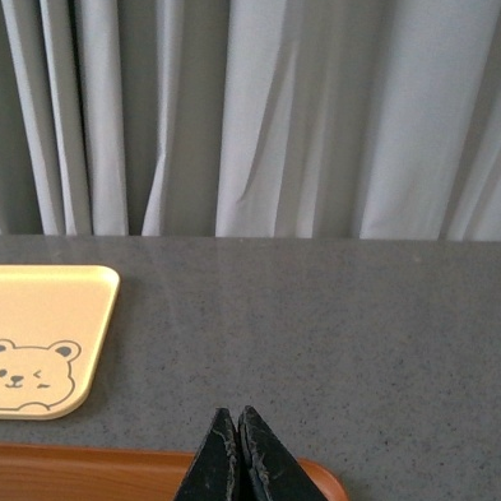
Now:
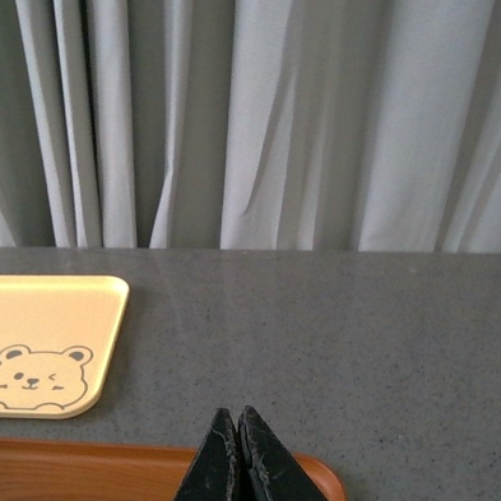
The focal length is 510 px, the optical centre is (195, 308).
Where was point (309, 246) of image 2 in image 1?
[308, 234]
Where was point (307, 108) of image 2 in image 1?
[308, 88]
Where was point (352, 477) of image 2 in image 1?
[356, 482]
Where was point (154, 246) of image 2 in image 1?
[147, 234]
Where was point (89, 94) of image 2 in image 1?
[76, 73]
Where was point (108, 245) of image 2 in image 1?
[99, 233]
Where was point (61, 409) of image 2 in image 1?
[47, 410]
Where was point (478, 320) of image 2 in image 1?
[486, 312]
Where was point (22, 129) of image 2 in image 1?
[6, 110]
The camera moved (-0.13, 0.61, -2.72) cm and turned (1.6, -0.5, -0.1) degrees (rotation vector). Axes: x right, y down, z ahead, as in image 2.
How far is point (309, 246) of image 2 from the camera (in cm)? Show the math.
Same point in image 1: (308, 234)
Lens distortion: small
Corrected for the turn = (308, 234) rotated by (-1.6, 0.5, 0.1) degrees = (312, 249)
Shift in x = 312 − 309 = 3 px, too small to triangulate
Depth by eye ≈ 66.9 cm
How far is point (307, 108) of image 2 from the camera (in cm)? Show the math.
Same point in image 1: (308, 88)
Lens distortion: small
Corrected for the turn = (308, 88) rotated by (-1.6, 0.5, 0.1) degrees = (312, 104)
Shift in x = 312 − 307 = 5 px, too small to triangulate
Depth by eye ≈ 56.0 cm
